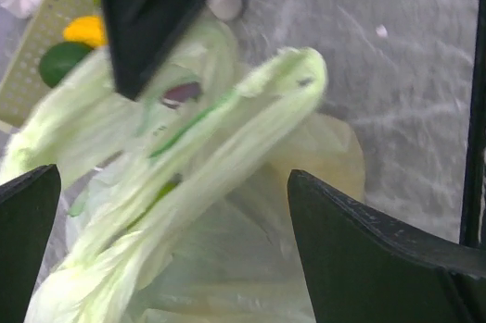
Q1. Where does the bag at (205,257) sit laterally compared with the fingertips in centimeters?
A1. right: 1.7

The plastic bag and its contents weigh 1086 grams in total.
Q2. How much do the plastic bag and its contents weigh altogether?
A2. 1086 grams

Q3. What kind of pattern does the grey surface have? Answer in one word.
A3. Marbled

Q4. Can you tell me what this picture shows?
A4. Dark gripper fingers hover over a pale, translucent plastic bag on a grey surface, with a basket holding yellow and green items in the upper left corner.

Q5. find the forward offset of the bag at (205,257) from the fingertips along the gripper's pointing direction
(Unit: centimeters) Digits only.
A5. 2.3

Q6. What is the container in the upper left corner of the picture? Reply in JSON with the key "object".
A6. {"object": "basket"}

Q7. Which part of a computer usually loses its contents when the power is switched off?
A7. The RAM

